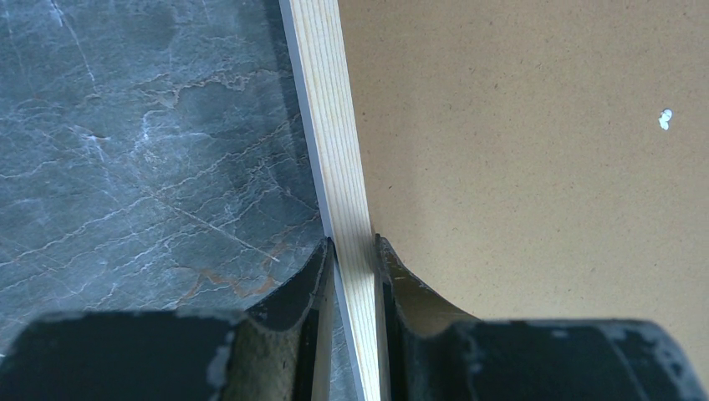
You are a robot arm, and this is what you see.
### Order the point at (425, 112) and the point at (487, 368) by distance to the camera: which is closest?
The point at (487, 368).

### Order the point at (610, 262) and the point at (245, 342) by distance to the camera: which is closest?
The point at (245, 342).

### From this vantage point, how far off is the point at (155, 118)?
12.4 centimetres.

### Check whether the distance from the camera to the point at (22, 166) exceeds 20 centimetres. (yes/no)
No.

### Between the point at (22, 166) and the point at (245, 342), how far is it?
12.8 centimetres.

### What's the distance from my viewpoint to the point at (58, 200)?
12.2 centimetres.

